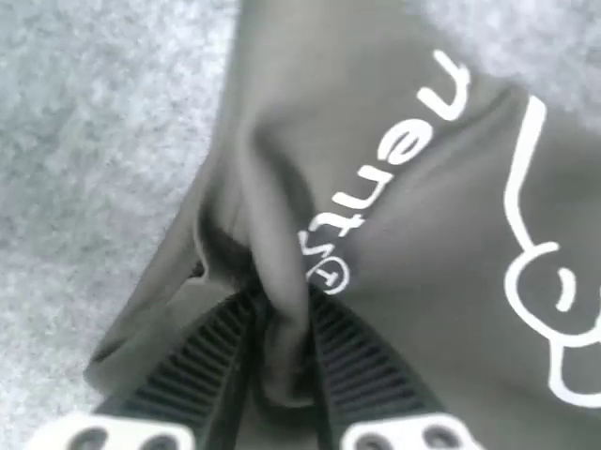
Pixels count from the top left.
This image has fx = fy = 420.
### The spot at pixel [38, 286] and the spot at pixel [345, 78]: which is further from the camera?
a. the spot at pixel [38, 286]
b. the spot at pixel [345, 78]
a

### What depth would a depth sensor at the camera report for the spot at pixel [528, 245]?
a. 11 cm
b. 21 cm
a

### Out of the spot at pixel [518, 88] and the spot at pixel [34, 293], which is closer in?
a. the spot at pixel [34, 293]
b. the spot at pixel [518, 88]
b

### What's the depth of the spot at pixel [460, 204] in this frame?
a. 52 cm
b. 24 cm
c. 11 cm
c

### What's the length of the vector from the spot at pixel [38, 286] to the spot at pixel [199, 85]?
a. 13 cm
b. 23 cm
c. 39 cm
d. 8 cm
d

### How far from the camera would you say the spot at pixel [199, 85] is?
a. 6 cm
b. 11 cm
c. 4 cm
b

